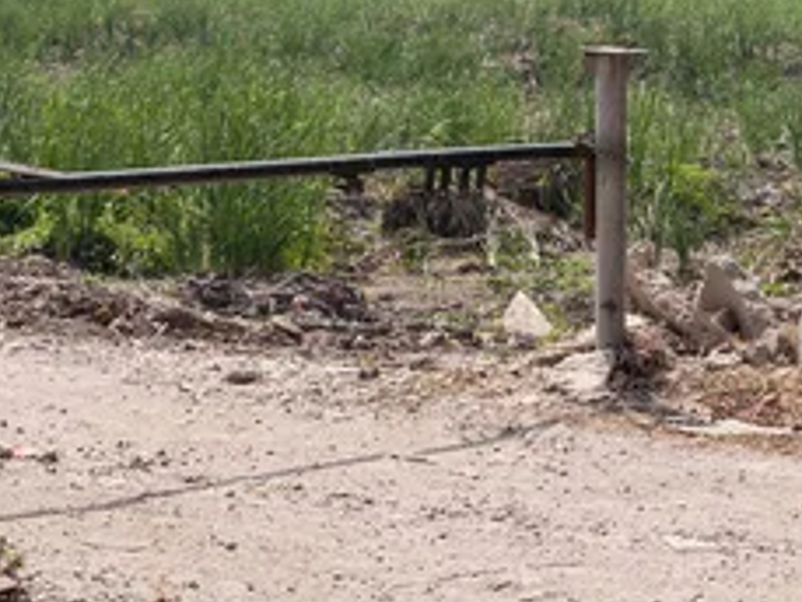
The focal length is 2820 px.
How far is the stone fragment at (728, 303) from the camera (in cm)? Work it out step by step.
Edges: (703, 260), (756, 339)
Actual size ≈ 36.9 cm
Size in pixels = √((756 - 703)² + (339 - 260)²) = 95 px
Distance from the camera = focal length × actual size / size in pixels = 2820 × 36.9 / 95 = 1095.3 cm
